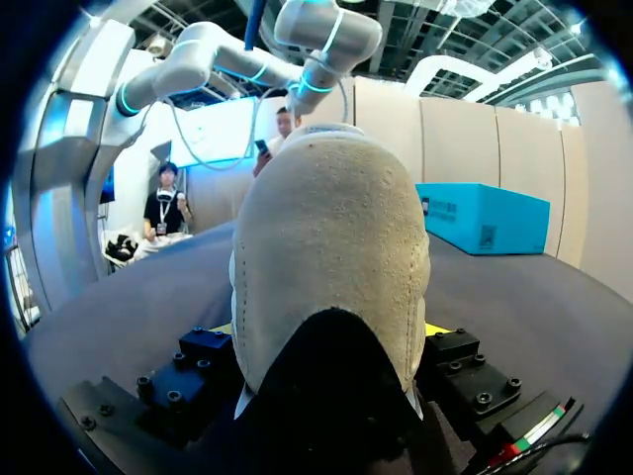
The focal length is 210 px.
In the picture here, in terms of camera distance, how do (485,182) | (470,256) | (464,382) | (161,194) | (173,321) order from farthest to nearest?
(485,182) → (161,194) → (470,256) → (173,321) → (464,382)

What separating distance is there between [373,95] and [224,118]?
1.436m

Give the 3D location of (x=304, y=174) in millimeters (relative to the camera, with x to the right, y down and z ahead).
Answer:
(-8, -22, 63)

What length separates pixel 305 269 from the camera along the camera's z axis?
0.195 feet

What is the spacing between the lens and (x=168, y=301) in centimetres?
17.2

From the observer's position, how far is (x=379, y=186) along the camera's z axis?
0.208ft

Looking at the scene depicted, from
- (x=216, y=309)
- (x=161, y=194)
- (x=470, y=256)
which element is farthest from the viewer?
(x=161, y=194)

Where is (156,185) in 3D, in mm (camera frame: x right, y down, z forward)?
(-1830, -613, 1569)

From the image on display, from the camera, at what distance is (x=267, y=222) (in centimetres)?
6.4

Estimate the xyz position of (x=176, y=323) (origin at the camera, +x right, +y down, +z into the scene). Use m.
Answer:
(-0.139, 0.072, 0.141)

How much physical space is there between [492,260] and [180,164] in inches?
102.73

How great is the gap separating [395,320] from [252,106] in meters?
2.179

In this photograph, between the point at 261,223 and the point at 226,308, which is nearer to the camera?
the point at 261,223

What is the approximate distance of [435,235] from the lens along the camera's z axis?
0.505 metres

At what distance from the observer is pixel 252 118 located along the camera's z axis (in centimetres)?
161.1

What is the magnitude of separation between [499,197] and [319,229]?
431 mm

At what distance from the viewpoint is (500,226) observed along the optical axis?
0.323m

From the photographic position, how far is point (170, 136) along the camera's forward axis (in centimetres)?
171.5

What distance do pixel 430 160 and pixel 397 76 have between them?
322.7 centimetres

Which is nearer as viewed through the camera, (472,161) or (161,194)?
(161,194)

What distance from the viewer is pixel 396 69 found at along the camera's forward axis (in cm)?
314.0

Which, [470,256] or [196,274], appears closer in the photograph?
[196,274]

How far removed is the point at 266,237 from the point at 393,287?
4.3cm
